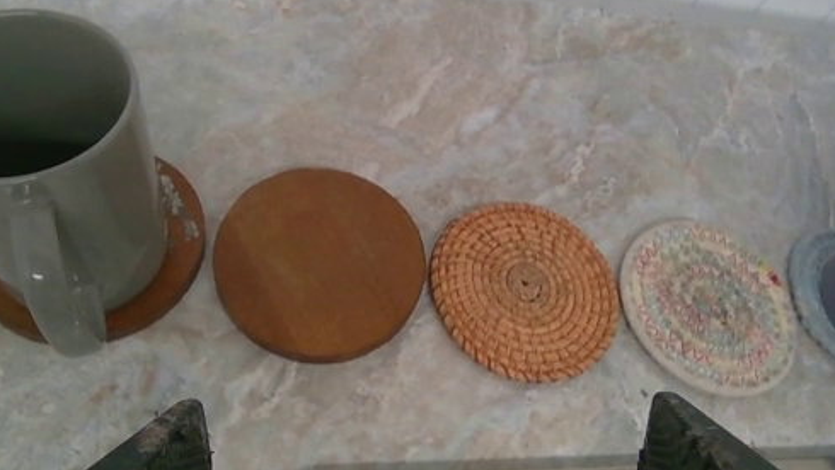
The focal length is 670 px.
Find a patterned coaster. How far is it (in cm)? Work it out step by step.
Location: (709, 307)
Edge pixels: (628, 249), (788, 371)
Apparent size = sqrt((788 - 628)^2 + (371 - 249)^2) = 201 px
True size ≈ 10.7 cm
Distance from the camera = focal length * true size / apparent size = 670 * 10.7 / 201 = 35.7 cm
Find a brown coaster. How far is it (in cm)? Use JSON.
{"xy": [167, 285], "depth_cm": 32.1}
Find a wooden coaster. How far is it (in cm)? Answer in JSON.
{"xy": [321, 263], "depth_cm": 34.3}
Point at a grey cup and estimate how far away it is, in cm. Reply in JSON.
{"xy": [36, 155], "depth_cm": 29.7}
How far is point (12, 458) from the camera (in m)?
0.279
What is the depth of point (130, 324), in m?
0.311
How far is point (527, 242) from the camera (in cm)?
38.1
